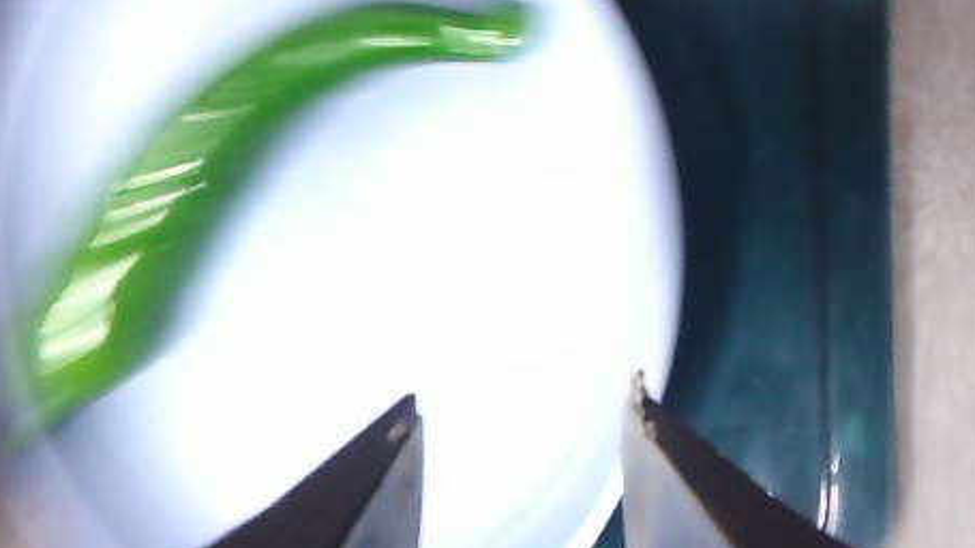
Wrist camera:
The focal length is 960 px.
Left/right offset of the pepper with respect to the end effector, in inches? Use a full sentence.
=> In the left-right direction, the pepper is displaced from the claw by 4.3 in left.
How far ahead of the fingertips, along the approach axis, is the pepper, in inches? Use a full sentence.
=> Moving straight along its axis, the tool tip reaches the level of the pepper after 4.8 in.
